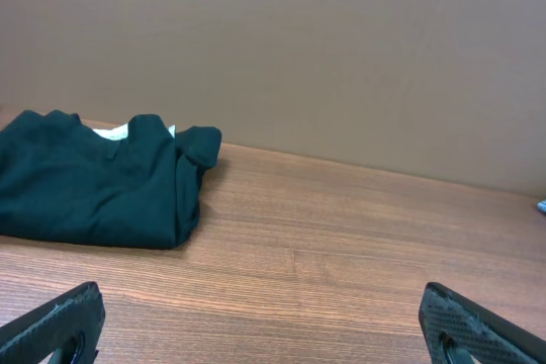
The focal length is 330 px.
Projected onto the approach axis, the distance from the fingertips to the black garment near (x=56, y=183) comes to 23.8 centimeters.
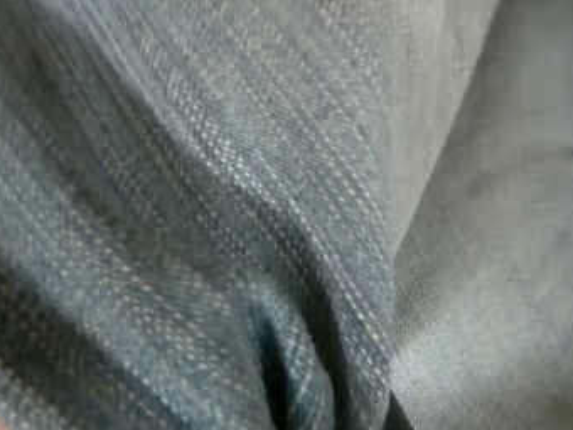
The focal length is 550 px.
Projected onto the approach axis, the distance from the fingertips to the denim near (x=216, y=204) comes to 7.1 centimeters.
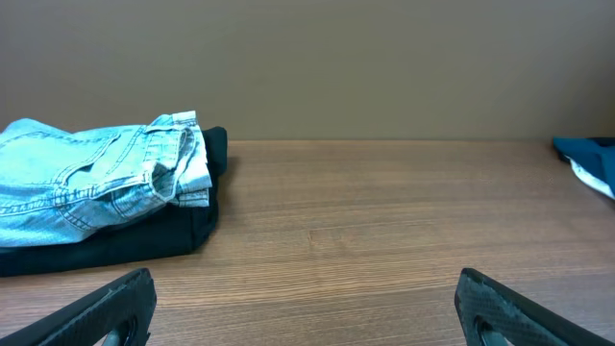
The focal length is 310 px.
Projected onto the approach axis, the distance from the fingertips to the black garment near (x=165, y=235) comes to 18.7 centimeters.
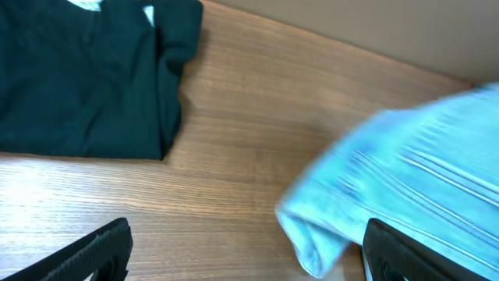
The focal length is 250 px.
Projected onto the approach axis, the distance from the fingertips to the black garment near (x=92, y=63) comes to 26.0 centimeters.
